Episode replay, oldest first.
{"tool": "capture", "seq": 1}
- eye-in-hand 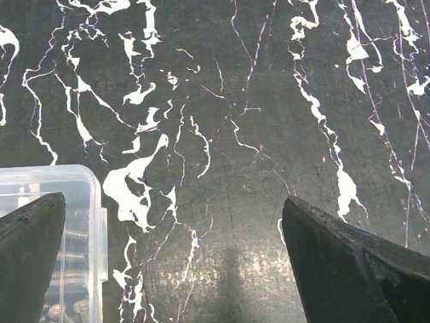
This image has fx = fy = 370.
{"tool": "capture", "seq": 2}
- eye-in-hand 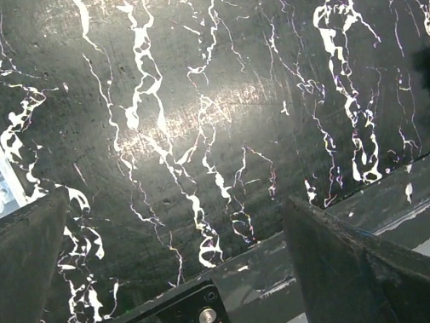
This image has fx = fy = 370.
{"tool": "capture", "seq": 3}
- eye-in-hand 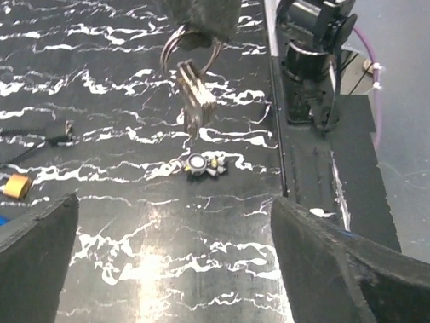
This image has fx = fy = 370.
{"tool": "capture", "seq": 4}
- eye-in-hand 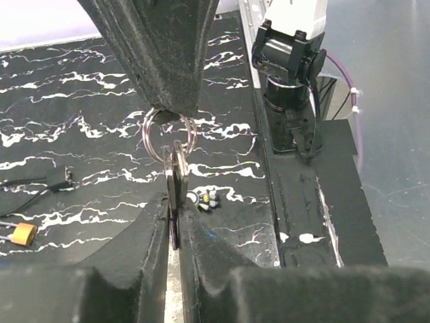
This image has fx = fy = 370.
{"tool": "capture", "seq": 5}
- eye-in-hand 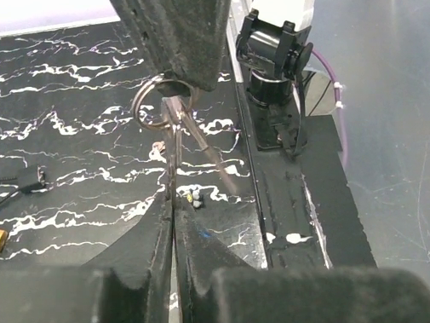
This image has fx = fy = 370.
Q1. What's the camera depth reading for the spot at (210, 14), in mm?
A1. Approximately 94 mm.

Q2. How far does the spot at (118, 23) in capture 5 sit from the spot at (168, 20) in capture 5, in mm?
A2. I'd say 655 mm.

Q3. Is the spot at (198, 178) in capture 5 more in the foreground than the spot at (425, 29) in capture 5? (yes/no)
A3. Yes.

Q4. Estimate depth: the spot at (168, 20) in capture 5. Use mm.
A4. About 85 mm.

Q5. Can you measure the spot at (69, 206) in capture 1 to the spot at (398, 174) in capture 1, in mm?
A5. Estimated: 190 mm.

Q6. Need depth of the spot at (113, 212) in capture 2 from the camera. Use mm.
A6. I'd estimate 346 mm.

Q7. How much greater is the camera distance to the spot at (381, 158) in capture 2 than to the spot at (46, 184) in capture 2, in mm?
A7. by 145 mm

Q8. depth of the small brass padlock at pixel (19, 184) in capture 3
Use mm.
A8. It's roughly 462 mm from the lens.

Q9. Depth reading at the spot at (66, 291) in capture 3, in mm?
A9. Its depth is about 408 mm.

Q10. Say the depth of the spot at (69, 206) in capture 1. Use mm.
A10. The camera is 166 mm from the spot at (69, 206) in capture 1.

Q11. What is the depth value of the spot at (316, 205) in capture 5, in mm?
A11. 485 mm.

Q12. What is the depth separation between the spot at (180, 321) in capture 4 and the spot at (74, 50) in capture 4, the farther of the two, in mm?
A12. By about 276 mm.

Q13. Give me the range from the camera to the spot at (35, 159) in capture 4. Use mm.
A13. It's about 574 mm away.

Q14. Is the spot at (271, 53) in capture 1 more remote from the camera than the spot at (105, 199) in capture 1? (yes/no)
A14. Yes.

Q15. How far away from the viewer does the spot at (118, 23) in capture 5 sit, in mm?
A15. 676 mm from the camera.

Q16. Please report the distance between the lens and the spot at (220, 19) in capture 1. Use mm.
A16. 261 mm or so.

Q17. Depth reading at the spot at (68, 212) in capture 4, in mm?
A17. I'd say 520 mm.

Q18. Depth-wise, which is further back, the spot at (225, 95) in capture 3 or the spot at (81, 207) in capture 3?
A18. The spot at (225, 95) in capture 3 is the farther one.

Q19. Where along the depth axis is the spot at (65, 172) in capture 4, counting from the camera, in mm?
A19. About 544 mm from the camera.

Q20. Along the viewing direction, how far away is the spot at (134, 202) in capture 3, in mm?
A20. It's about 463 mm away.

